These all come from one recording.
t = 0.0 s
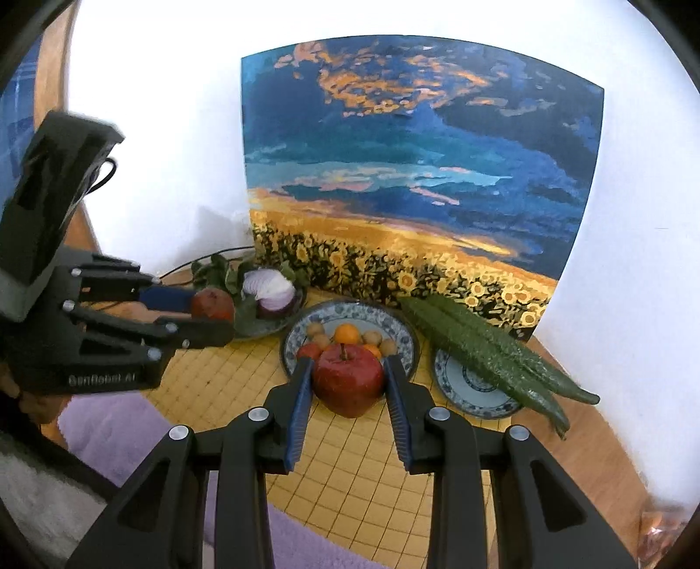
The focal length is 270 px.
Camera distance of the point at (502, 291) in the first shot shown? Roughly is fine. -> 332 mm.
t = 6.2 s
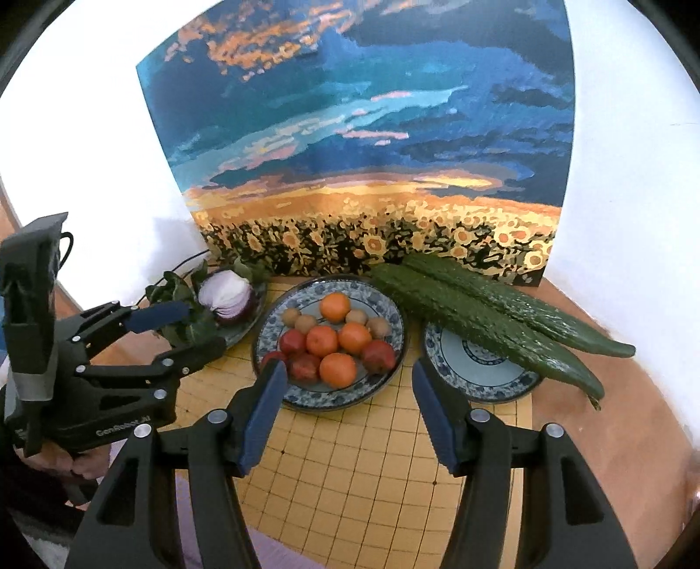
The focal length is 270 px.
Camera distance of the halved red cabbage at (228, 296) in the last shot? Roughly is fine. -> 309 mm.
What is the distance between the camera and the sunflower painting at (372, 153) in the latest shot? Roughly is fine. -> 235 mm.
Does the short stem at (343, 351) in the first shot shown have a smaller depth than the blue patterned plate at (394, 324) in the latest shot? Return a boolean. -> True
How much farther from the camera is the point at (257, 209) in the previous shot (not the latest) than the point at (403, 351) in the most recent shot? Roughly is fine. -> 162 mm.
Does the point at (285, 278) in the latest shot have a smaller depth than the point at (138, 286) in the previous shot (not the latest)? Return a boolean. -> False
